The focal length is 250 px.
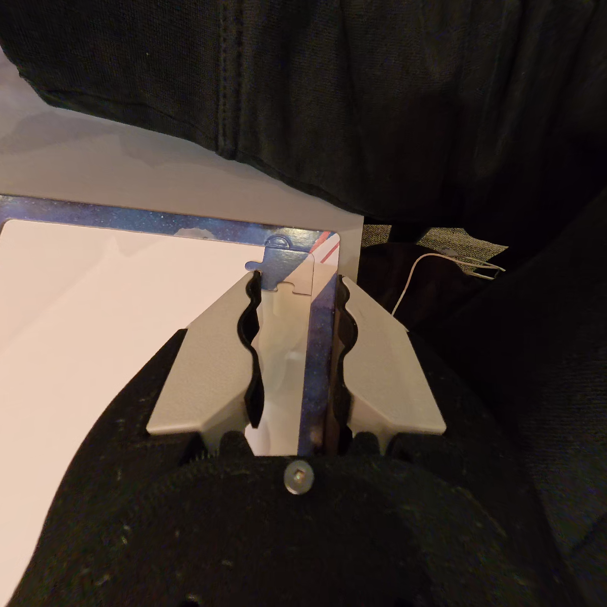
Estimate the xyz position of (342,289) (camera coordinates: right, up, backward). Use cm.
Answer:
(1.9, 0.7, -12.5)

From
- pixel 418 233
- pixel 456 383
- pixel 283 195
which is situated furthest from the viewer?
pixel 418 233

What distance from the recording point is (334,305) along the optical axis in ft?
0.499

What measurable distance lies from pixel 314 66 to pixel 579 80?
118 millimetres

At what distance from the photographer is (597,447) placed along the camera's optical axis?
0.267ft

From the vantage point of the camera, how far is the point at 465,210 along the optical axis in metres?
0.172

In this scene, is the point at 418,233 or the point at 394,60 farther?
the point at 418,233

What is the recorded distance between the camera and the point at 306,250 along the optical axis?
158mm

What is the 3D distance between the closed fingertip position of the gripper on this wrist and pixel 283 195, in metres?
0.058

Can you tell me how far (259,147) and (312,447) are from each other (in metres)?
0.158

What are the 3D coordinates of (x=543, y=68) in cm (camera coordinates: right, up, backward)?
(11.6, 11.4, -12.3)

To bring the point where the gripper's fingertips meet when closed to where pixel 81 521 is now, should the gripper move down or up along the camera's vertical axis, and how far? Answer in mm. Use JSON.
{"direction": "down", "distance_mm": 55}

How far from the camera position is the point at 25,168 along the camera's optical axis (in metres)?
0.160

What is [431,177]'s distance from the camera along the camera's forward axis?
0.487 ft

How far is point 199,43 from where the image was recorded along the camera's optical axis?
0.097 meters

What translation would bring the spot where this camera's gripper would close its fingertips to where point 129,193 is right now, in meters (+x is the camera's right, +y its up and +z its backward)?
(-0.109, 0.054, -0.007)

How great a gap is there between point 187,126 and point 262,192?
5.3 cm

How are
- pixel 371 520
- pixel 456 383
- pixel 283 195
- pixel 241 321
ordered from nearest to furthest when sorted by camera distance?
pixel 371 520 < pixel 456 383 < pixel 241 321 < pixel 283 195

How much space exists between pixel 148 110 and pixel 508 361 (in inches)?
7.64

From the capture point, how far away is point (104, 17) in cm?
8.7

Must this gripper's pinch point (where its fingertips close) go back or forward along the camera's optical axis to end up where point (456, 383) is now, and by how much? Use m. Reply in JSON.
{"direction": "back", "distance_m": 0.078}

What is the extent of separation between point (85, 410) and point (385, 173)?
20.6 centimetres

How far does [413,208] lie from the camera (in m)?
0.163

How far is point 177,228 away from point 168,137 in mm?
66

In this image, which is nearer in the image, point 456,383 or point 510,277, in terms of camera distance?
point 456,383

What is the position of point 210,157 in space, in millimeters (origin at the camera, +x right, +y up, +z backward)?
(-61, 95, -167)

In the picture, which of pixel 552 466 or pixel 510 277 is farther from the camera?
pixel 510 277
